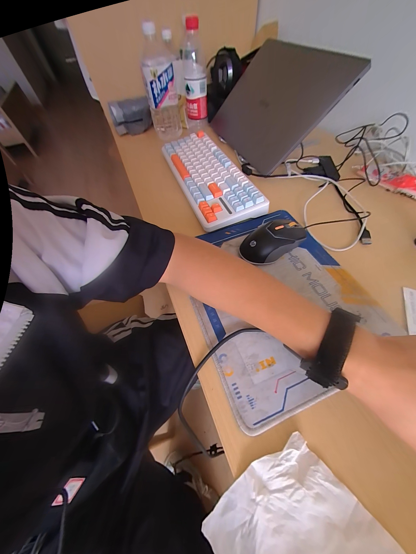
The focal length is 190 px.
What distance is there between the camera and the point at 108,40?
21.13 inches

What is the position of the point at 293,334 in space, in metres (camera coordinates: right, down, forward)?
(0.082, 0.055, 0.181)

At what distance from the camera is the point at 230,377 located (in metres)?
0.23

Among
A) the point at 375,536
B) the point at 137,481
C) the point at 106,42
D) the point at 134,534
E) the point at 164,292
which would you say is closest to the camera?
the point at 375,536

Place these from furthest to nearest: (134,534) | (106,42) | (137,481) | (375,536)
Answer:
(106,42)
(137,481)
(134,534)
(375,536)

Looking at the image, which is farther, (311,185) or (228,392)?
(311,185)

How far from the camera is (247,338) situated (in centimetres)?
25.3

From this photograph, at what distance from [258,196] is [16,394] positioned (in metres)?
0.44

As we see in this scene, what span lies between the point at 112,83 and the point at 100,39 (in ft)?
0.47

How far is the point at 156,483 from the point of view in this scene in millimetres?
383

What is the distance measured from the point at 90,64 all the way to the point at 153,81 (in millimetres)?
325

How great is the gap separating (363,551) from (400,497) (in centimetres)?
6.2

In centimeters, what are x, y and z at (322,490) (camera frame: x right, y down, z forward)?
(10.3, 19.3, 17.1)

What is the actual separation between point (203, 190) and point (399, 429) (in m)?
0.43

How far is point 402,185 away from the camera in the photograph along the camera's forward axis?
0.40m

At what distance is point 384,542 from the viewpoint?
0.16 metres

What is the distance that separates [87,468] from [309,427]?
0.33 m

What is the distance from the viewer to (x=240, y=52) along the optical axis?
2.308ft

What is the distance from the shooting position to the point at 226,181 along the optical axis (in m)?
0.41

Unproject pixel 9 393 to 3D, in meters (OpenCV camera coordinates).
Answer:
(-0.204, 0.119, 0.195)

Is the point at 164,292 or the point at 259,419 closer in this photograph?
the point at 259,419

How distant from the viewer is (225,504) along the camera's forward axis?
178mm
